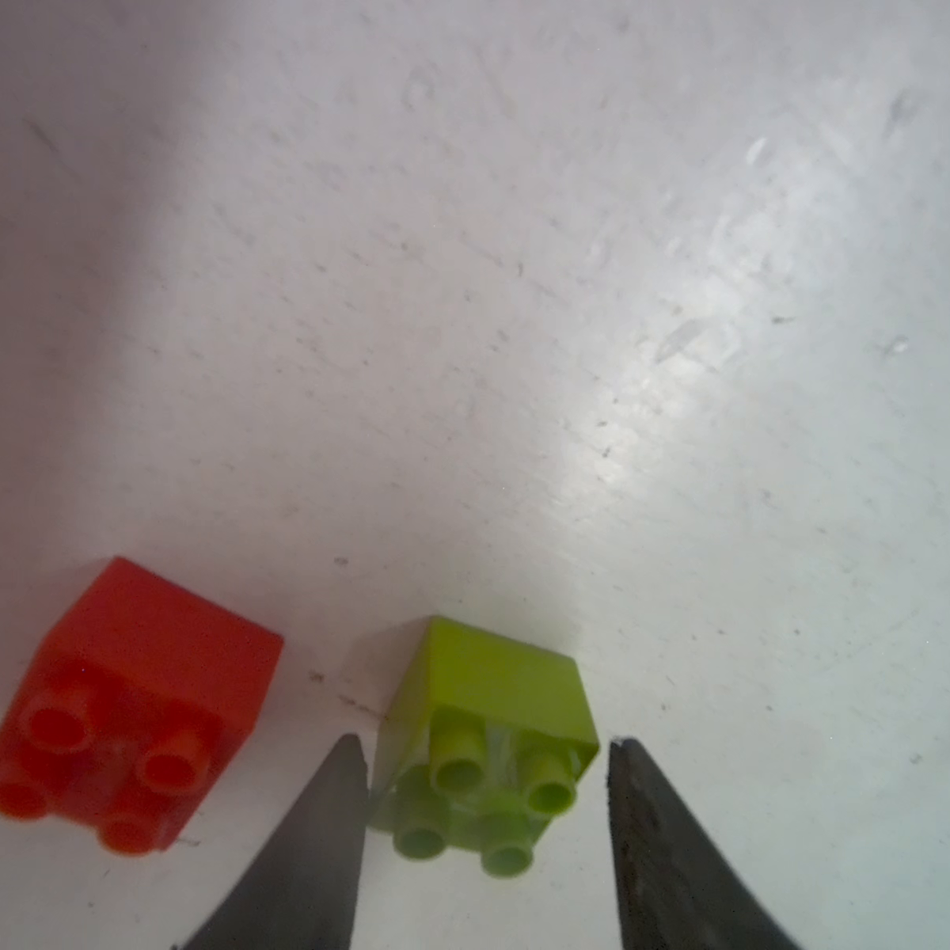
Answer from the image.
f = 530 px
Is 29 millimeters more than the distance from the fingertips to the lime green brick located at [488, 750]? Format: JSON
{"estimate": true}
